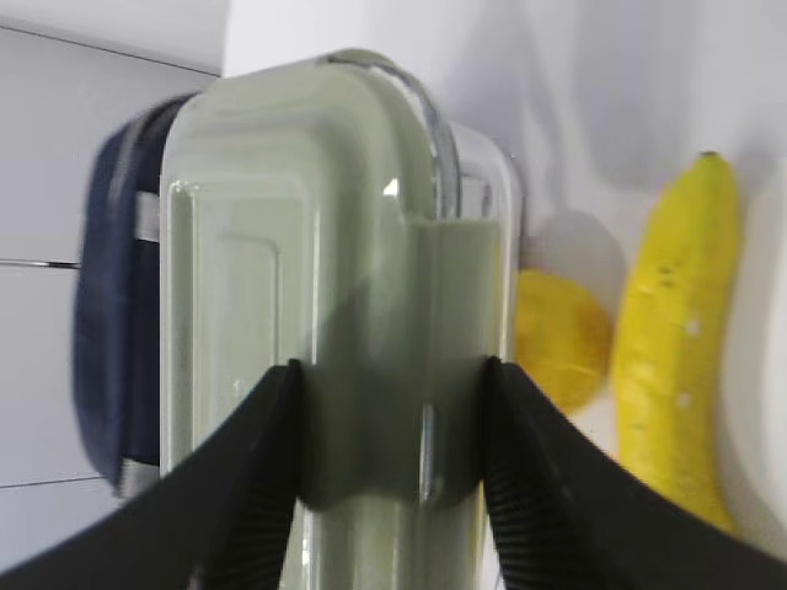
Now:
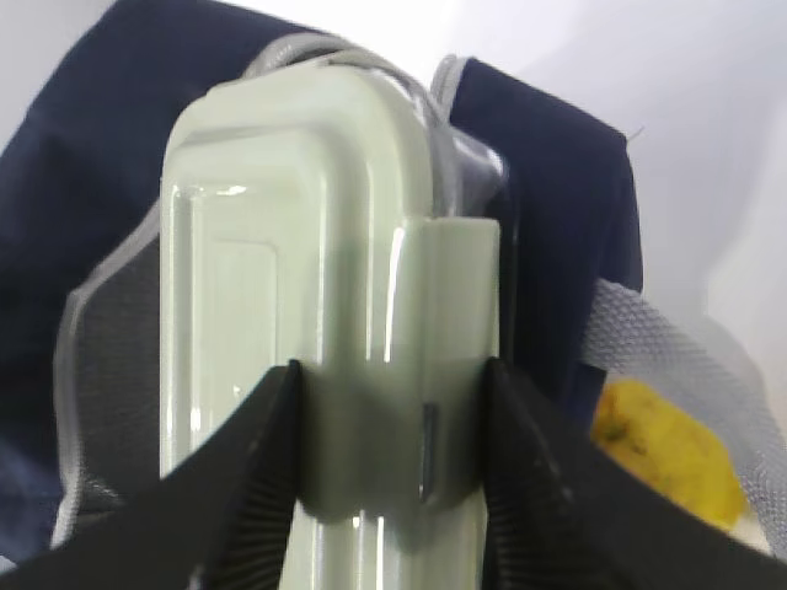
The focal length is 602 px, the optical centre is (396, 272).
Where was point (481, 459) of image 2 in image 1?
on the gripper
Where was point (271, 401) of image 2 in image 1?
on the gripper
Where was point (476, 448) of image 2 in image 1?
on the gripper
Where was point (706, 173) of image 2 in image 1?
[560, 100]
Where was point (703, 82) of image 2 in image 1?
[551, 23]
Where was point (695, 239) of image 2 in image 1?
[560, 157]
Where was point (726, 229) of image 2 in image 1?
[578, 143]
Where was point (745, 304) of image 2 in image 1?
[597, 201]
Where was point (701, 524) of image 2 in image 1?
on the gripper
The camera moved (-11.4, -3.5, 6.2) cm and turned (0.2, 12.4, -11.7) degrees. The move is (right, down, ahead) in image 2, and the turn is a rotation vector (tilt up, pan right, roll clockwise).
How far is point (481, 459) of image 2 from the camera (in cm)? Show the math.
Match in image 1: it moves with the camera, so can't triangulate
Estimated depth ≈ 11.2 cm
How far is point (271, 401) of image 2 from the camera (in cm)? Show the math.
Match in image 1: it moves with the camera, so can't triangulate
Estimated depth ≈ 9.7 cm
